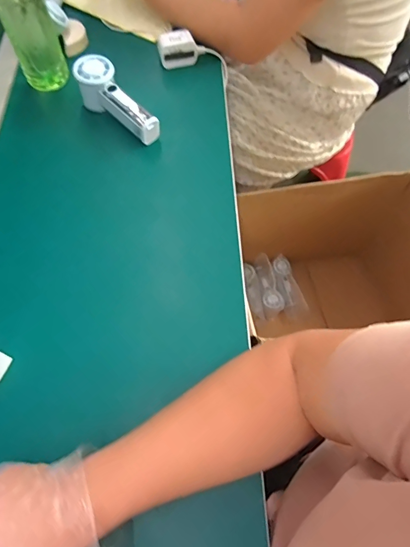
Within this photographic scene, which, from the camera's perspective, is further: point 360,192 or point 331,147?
point 360,192

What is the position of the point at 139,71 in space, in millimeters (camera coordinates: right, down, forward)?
(-109, -337, 613)

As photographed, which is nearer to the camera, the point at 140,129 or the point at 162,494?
the point at 162,494

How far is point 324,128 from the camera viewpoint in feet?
2.553

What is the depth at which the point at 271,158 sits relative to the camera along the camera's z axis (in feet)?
2.727

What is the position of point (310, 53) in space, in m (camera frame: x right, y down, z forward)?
(0.192, -0.399, 0.675)

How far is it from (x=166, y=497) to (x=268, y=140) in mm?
699

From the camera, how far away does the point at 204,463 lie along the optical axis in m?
0.314

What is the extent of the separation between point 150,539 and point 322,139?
0.773m

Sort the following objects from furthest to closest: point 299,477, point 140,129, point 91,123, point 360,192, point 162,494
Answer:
point 360,192 → point 91,123 → point 140,129 → point 299,477 → point 162,494

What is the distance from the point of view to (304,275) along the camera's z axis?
1.214 m

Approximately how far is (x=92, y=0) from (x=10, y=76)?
0.795 ft

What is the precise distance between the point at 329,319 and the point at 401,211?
42.5cm

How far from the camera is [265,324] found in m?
1.133

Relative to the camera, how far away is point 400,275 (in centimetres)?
107.1

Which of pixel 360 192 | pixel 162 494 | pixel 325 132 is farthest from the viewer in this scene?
pixel 360 192

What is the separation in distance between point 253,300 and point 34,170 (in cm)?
74.0

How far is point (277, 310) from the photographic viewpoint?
3.628ft

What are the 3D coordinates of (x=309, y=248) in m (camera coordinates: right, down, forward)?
(0.322, -0.078, 1.156)

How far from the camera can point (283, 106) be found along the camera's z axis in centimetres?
76.5

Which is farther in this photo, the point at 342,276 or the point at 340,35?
the point at 342,276

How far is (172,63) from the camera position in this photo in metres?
0.604

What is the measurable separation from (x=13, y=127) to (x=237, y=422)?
1.769 ft
